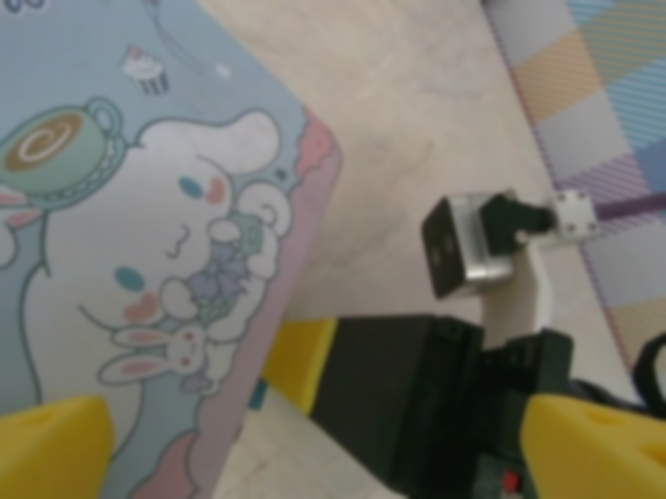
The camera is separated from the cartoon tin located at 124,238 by 117 millimeters.
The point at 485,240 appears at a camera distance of 187 millimeters.
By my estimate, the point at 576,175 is 606 millimeters from the camera.
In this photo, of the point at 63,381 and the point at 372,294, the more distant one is the point at 372,294.
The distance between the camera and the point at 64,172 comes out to 112 millimeters.
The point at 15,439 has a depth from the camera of 70 millimeters.
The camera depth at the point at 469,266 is 182 millimeters.
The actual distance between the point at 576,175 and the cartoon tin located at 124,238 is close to 624 millimeters.
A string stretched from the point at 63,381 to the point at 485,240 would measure 155 millimeters.
